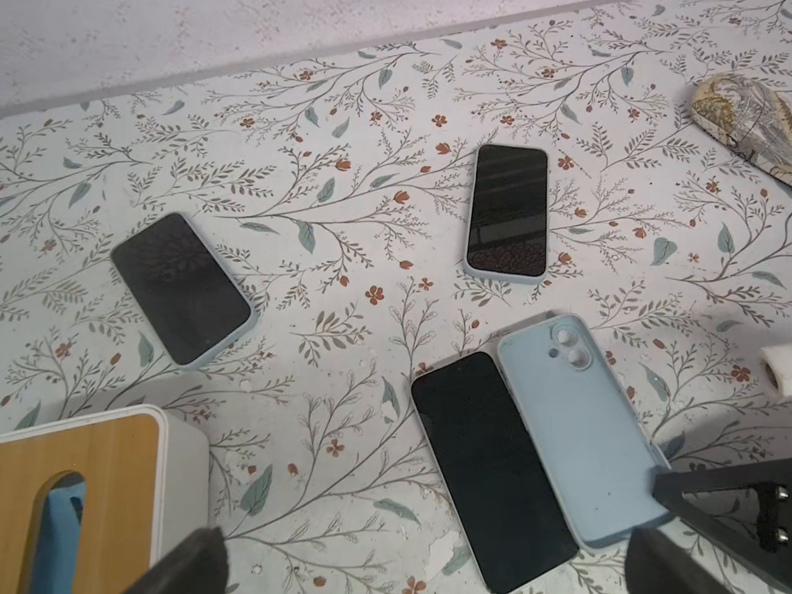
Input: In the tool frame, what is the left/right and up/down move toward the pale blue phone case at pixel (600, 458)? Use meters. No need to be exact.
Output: Right: 0.12 m / down: 0.14 m.
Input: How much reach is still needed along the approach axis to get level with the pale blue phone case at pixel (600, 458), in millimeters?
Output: 162 mm.
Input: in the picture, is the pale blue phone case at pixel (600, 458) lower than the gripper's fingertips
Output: No.
